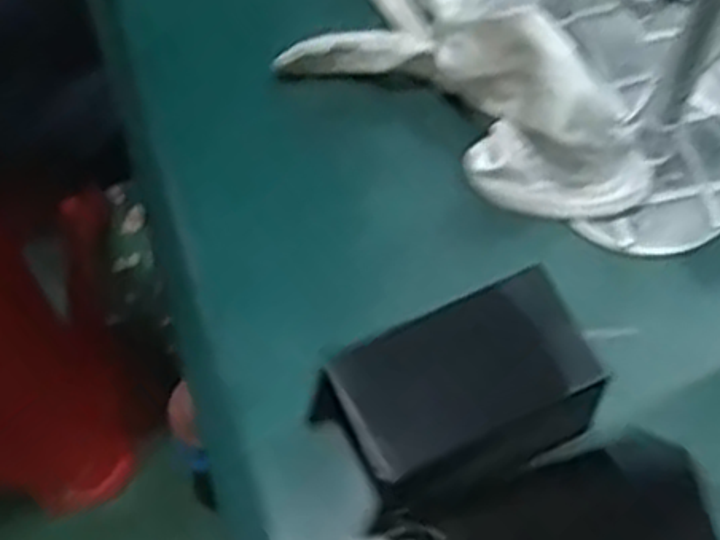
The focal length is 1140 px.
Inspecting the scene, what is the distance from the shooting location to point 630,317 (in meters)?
0.49

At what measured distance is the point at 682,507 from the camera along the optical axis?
388mm

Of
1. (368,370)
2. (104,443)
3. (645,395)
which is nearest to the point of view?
(368,370)

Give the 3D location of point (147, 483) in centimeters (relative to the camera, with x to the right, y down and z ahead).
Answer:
(-22.6, 22.8, 123.3)

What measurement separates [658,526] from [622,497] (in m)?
0.02

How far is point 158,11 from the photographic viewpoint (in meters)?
0.58

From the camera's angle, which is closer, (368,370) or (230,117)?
(368,370)

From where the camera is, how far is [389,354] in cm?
42.8

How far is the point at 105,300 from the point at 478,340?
35.73 inches

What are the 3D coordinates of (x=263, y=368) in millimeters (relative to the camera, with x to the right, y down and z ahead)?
(-40, 42, 482)

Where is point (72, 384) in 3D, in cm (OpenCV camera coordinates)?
(-29.9, 12.0, 121.2)

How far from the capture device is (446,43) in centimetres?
51.7

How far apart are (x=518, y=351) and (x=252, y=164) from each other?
0.555ft

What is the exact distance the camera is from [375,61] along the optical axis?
0.53 m

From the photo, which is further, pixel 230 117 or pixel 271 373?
pixel 230 117

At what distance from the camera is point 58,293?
122.7cm

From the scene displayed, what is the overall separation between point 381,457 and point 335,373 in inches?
1.47

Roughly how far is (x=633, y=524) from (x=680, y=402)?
9.5 centimetres

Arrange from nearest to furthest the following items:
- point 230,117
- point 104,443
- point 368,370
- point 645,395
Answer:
point 368,370 → point 645,395 → point 230,117 → point 104,443

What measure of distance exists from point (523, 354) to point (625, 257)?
110 mm

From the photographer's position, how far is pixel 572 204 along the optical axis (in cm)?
51.2

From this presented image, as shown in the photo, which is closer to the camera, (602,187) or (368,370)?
(368,370)

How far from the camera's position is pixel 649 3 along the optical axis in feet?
1.85
